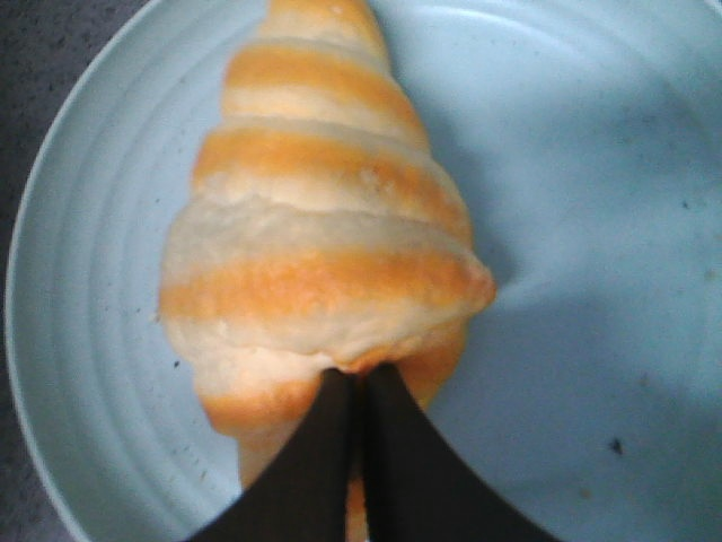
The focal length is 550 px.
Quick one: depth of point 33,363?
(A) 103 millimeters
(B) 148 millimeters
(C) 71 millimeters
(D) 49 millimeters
(B)
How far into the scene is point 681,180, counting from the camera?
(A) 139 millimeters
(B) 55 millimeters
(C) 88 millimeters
(A)
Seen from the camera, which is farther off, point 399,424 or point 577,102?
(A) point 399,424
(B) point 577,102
(B)
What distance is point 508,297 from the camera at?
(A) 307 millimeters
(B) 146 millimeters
(B)
